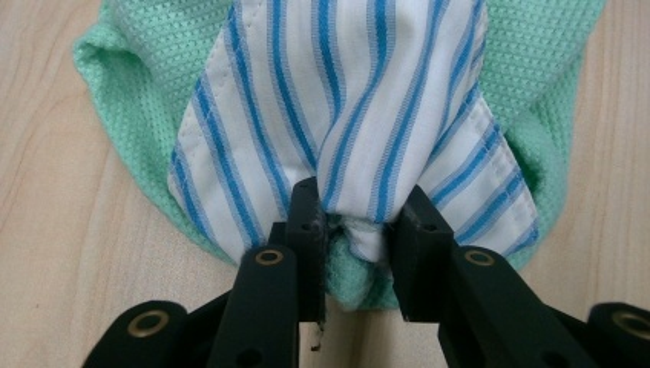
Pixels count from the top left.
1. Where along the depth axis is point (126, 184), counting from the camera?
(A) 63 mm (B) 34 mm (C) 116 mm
(C)
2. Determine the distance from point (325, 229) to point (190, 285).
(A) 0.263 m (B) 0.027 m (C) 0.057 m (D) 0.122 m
(C)
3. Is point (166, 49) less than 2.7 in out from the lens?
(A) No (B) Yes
(A)
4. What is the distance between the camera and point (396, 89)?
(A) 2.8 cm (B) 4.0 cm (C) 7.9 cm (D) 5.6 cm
(C)
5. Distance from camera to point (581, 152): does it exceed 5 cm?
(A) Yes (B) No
(A)
